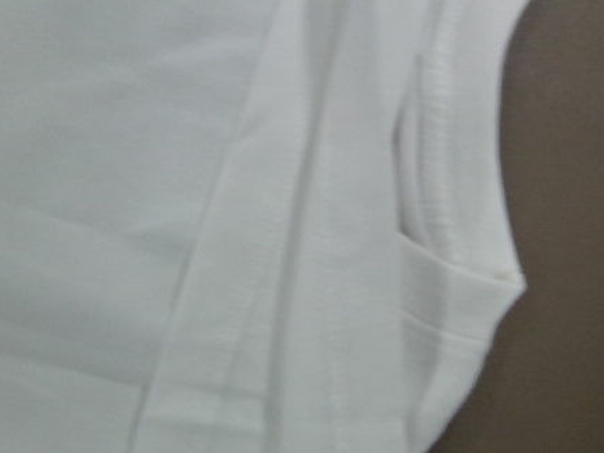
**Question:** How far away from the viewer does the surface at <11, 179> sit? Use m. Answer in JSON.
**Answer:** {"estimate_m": 0.186}

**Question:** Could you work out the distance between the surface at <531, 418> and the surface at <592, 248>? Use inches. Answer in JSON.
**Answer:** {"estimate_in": 2.4}

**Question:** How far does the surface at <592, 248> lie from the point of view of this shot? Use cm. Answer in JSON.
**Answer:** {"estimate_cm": 20.9}

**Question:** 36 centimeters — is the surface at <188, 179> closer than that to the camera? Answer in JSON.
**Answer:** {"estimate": true}

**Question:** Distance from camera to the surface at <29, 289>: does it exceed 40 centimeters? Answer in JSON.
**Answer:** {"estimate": false}

